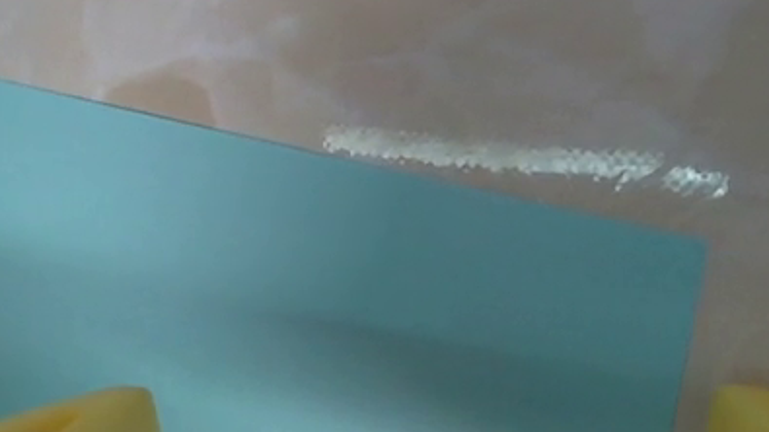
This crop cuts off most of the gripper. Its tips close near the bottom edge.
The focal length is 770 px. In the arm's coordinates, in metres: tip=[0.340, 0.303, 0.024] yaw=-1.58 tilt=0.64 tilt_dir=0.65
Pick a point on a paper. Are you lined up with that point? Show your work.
Paper: pixel (413, 378)
Going straight down, the gripper lands at: (480, 390)
Gap right in the image: about -0.010 m
Gap up in the image: about 0.001 m
Image right, in the arm's axes = (cos(yaw), sin(yaw)) = (cos(-1.58), sin(-1.58)) = (-0.009, -1.000)
Image up, in the arm's axes = (-sin(yaw), cos(yaw)) = (1.000, -0.009)
Move = gap right * image right + gap up * image up = -0.010 * (-0.009, -1.000) + 0.001 * (1.000, -0.009) = (0.001, 0.010) m
New position = tip + move = (0.340, 0.303) + (0.001, 0.010) = (0.341, 0.313) m
Length of the move = sqrt(0.001^2 + 0.010^2) = 0.010 m
Lined up (within 0.02 m)? 0.010 < 0.02, so yes
